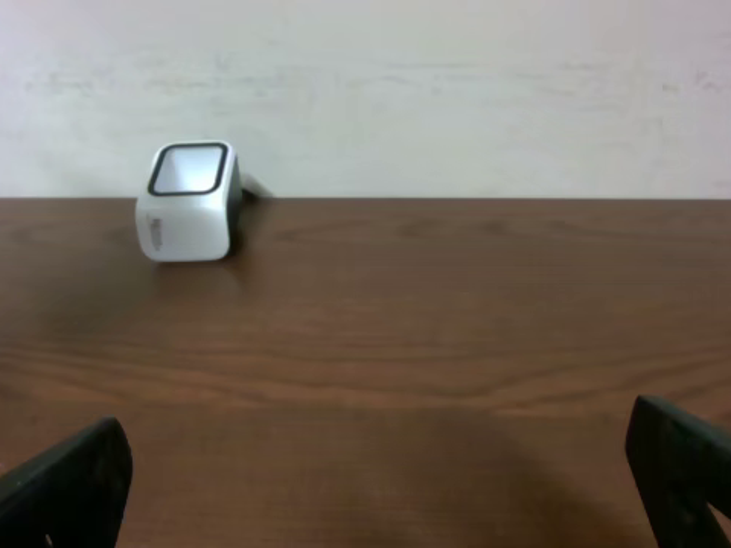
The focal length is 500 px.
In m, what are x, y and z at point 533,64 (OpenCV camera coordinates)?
(0.179, -0.223, 0.522)

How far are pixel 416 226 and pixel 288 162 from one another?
0.587 ft

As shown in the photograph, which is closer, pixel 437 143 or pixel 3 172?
pixel 437 143

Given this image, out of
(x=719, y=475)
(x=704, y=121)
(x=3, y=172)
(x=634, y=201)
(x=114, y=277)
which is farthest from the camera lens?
(x=3, y=172)

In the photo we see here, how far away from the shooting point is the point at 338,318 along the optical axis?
405mm

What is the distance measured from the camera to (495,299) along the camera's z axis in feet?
1.39

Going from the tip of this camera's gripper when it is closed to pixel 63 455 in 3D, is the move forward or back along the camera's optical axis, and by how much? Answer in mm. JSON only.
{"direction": "back", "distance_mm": 18}

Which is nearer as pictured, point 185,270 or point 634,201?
point 185,270

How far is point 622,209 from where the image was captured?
1.866 ft

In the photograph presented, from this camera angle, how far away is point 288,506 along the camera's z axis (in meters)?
0.27

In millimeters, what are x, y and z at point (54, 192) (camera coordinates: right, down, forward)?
(-409, -107, 645)

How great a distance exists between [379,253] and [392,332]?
0.416ft

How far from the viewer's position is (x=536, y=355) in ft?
1.18

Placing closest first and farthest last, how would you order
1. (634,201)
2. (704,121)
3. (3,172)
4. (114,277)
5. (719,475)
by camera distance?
(719,475), (114,277), (704,121), (634,201), (3,172)

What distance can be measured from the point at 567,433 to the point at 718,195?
0.45m

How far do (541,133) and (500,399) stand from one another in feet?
1.16

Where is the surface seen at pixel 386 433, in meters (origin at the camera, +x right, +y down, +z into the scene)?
(0.013, 0.098, 0.304)

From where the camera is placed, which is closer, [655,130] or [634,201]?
[655,130]

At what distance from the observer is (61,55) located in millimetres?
555

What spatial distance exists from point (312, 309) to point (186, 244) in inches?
5.99

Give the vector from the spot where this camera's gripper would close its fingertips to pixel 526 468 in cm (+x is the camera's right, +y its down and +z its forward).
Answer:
(9.2, 7.6, 18.5)

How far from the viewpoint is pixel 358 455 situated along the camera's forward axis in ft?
0.95

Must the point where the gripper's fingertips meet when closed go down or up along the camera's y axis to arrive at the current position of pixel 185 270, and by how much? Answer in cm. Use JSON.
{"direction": "up", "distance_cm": 3.8}

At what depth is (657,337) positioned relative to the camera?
374 millimetres

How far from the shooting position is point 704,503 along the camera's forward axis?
0.08 meters

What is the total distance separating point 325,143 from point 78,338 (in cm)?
33.4

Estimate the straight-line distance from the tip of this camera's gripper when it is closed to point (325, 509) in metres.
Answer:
0.19
